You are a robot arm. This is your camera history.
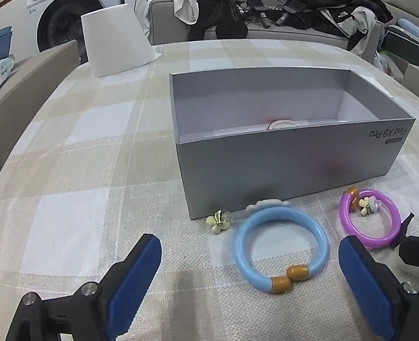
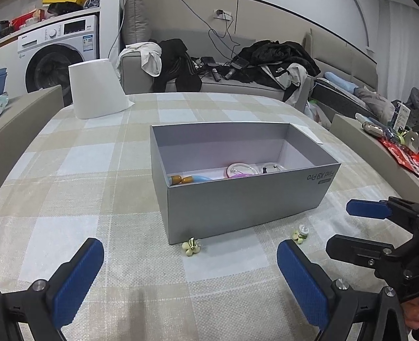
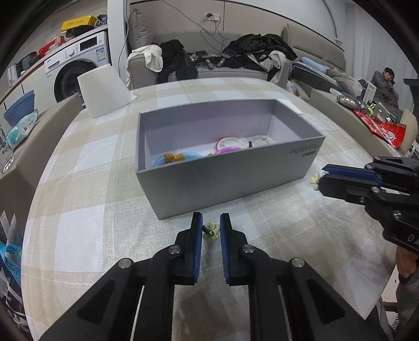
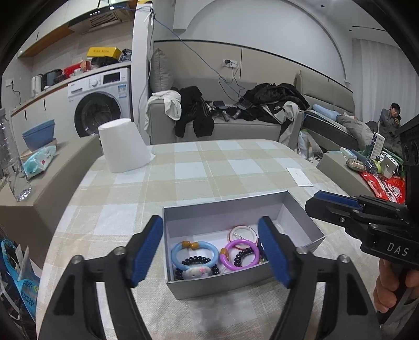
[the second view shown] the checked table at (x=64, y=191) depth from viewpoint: 19 centimeters
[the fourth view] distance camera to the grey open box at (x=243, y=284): 15 centimeters
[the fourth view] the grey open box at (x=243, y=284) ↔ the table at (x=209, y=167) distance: 29 centimeters
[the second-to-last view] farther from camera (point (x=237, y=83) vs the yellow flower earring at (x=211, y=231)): point (x=237, y=83)
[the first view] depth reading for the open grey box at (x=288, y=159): 14 centimeters
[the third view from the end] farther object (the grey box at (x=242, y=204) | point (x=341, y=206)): point (x=341, y=206)
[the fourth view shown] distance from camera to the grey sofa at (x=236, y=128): 118 centimeters
